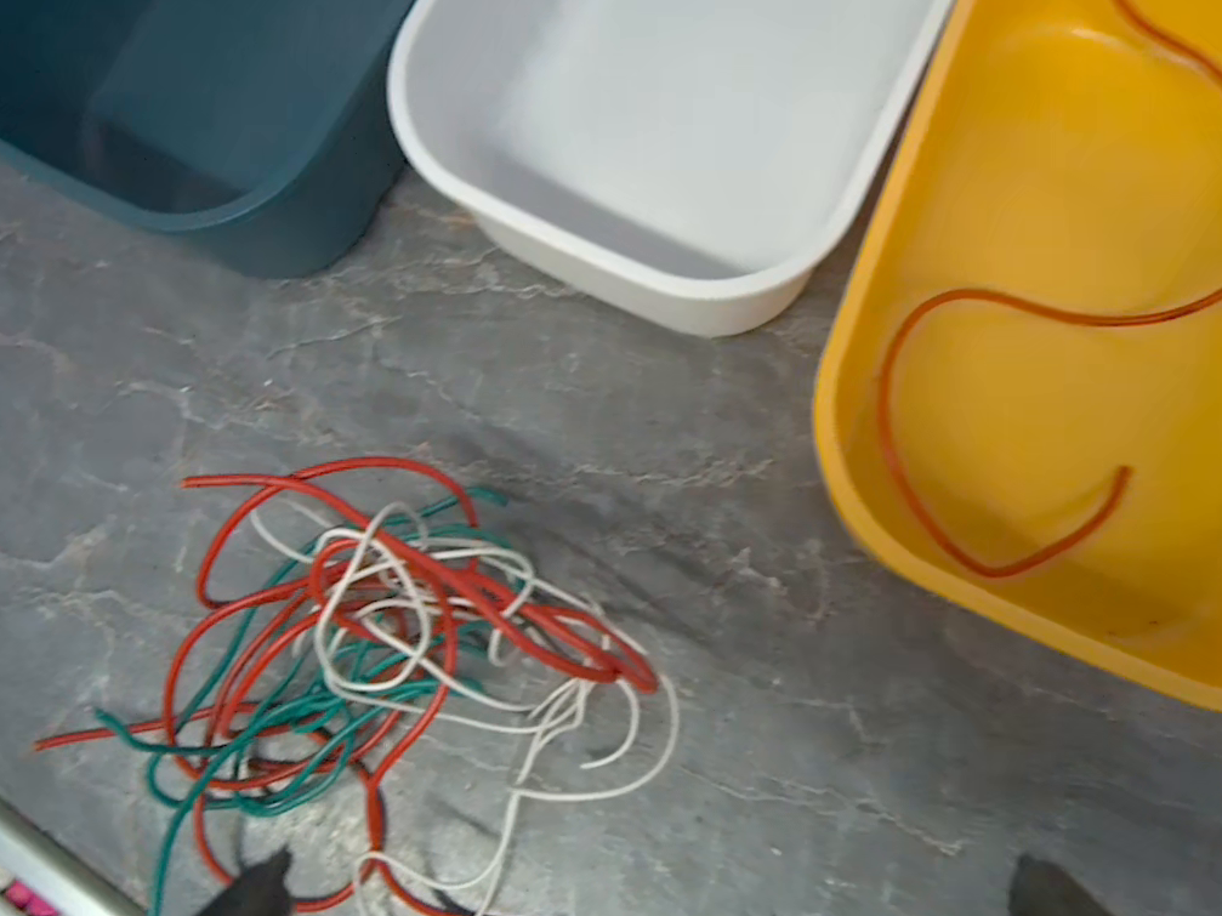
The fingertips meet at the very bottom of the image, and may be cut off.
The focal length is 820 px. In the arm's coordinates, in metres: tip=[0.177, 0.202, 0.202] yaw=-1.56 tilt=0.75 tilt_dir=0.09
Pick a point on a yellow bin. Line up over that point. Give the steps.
Yellow bin: pixel (1078, 185)
Spot straight below the gripper: (686, 766)
Gap right in the image ≈ 0.153 m
Gap up in the image ≈ 0.195 m
Image right, in the arm's axes = (cos(yaw), sin(yaw)) = (cos(-1.56), sin(-1.56)) = (0.011, -1.000)
Image up, in the arm's axes = (-sin(yaw), cos(yaw)) = (1.000, 0.011)
Move = gap right · image right + gap up · image up = 0.153 · (0.011, -1.000) + 0.195 · (1.000, 0.011) = (0.197, -0.151) m
New position = tip + move = (0.177, 0.202) + (0.197, -0.151) = (0.374, 0.051) m
Distance to move = √(0.197² + (-0.151)²) = 0.248 m
Lined up to begin with (within 0.02 m)? 0.248 ≥ 0.02, so no
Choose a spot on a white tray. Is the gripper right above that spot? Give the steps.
White tray: pixel (674, 23)
Spot straight below the gripper: (686, 766)
Gap right in the image ≈ 0.001 m
Gap up in the image ≈ 0.276 m
Image right, in the arm's axes = (cos(yaw), sin(yaw)) = (cos(-1.56), sin(-1.56)) = (0.011, -1.000)
Image up, in the arm's axes = (-sin(yaw), cos(yaw)) = (1.000, 0.011)
Move = gap right · image right + gap up · image up = 0.001 · (0.011, -1.000) + 0.276 · (1.000, 0.011) = (0.276, 0.002) m
New position = tip + move = (0.177, 0.202) + (0.276, 0.002) = (0.453, 0.204) m
Distance to move = √(0.276² + 0.002²) = 0.276 m
Lined up (within 0.02 m)? 0.276 ≥ 0.02, so no
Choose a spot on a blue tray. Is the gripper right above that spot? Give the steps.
Blue tray: pixel (171, 7)
Spot straight below the gripper: (686, 766)
Gap right in the image ≈ -0.222 m
Gap up in the image ≈ 0.298 m
Image right, in the arm's axes = (cos(yaw), sin(yaw)) = (cos(-1.56), sin(-1.56)) = (0.011, -1.000)
Image up, in the arm's axes = (-sin(yaw), cos(yaw)) = (1.000, 0.011)
Move = gap right · image right + gap up · image up = -0.222 · (0.011, -1.000) + 0.298 · (1.000, 0.011) = (0.296, 0.225) m
New position = tip + move = (0.177, 0.202) + (0.296, 0.225) = (0.473, 0.427) m
Distance to move = √(0.296² + 0.225²) = 0.372 m
Lined up (within 0.02 m)? 0.372 ≥ 0.02, so no
